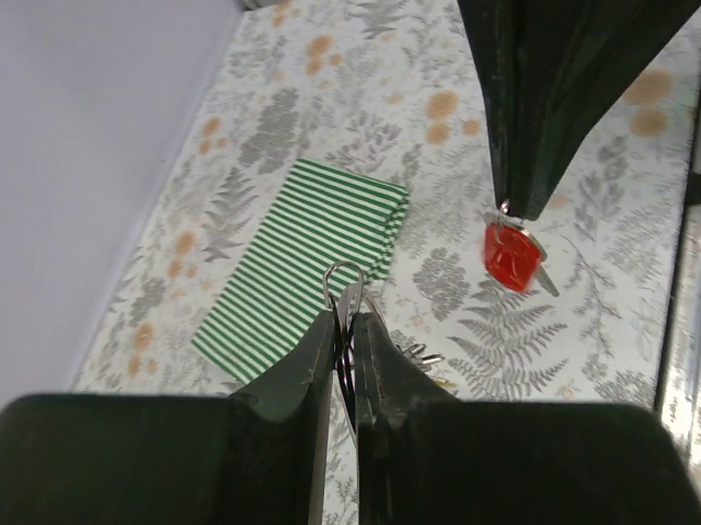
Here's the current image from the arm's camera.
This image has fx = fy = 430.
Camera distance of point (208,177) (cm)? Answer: 66.7 centimeters
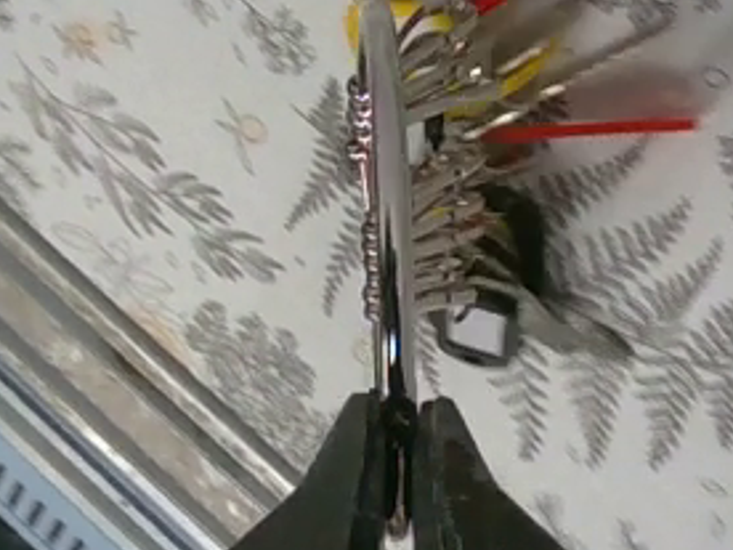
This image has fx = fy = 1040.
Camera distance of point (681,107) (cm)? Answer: 24.0 centimeters
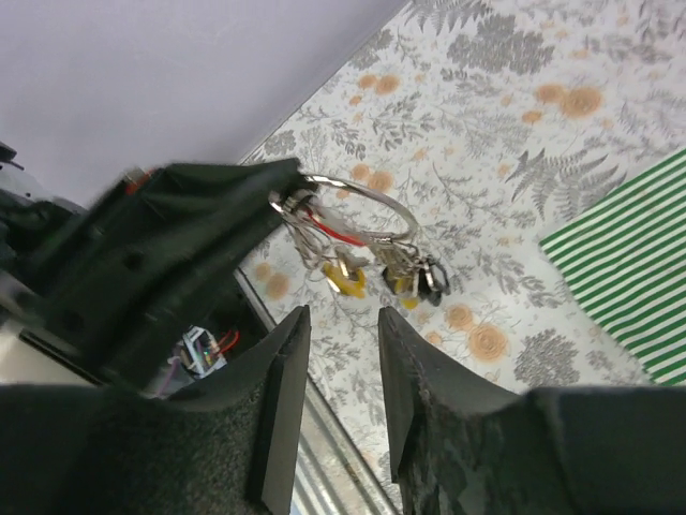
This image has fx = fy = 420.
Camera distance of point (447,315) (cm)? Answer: 47.1 centimeters
